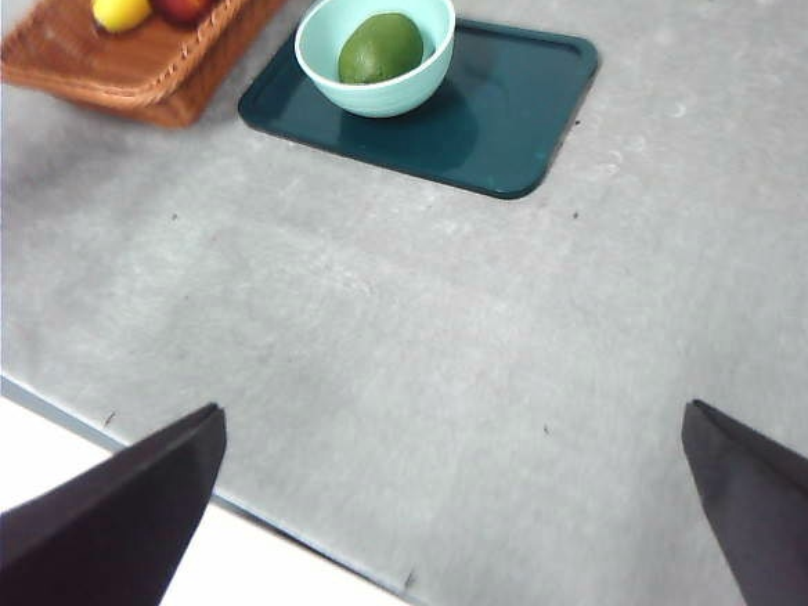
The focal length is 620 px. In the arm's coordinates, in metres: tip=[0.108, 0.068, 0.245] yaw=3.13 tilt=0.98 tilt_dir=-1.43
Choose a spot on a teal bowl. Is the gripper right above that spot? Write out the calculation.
Teal bowl: at (393, 94)
Where the gripper would land: (548, 586)
Gap right in the picture ≈ -0.080 m
Gap up in the picture ≈ 0.304 m
Picture right, in the arm's axes = (cos(yaw), sin(yaw)) = (cos(3.13), sin(3.13)) = (-1.000, 0.012)
Picture up, in the arm's axes = (-sin(yaw), cos(yaw)) = (-0.012, -1.000)
Move = gap right * picture right + gap up * picture up = -0.080 * (-1.000, 0.012) + 0.304 * (-0.012, -1.000) = (0.076, -0.305) m
Target = tip + move = (0.108, 0.068) + (0.076, -0.305) = (0.184, -0.237) m
Distance to move = sqrt(0.076^2 + (-0.305)^2) = 0.314 m
Lined up (within 0.02 m)? 0.314 >= 0.02, so no
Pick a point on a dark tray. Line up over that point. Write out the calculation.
Dark tray: at (512, 114)
Where the gripper would land: (548, 586)
Gap right in the picture ≈ -0.001 m
Gap up in the picture ≈ 0.321 m
Picture right, in the arm's axes = (cos(yaw), sin(yaw)) = (cos(3.13), sin(3.13)) = (-1.000, 0.012)
Picture up, in the arm's axes = (-sin(yaw), cos(yaw)) = (-0.012, -1.000)
Move = gap right * picture right + gap up * picture up = -0.001 * (-1.000, 0.012) + 0.321 * (-0.012, -1.000) = (-0.003, -0.321) m
Target = tip + move = (0.108, 0.068) + (-0.003, -0.321) = (0.105, -0.253) m
Distance to move = sqrt((-0.003)^2 + (-0.321)^2) = 0.321 m
Lined up before moving (within 0.02 m)? 0.321 >= 0.02, so no
